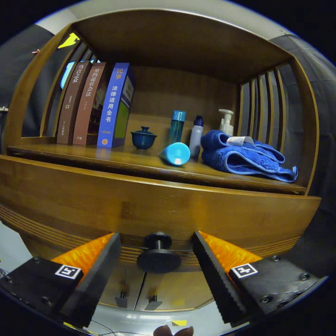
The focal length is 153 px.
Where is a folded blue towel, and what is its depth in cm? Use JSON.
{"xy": [248, 159], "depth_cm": 20.9}
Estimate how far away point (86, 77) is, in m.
0.280
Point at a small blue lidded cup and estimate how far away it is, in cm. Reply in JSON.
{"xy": [143, 138], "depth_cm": 39.5}
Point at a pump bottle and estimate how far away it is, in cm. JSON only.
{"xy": [226, 122], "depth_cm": 40.0}
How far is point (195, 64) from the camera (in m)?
0.376
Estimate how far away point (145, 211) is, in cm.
13.5
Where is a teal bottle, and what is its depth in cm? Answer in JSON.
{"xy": [177, 125], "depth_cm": 39.7}
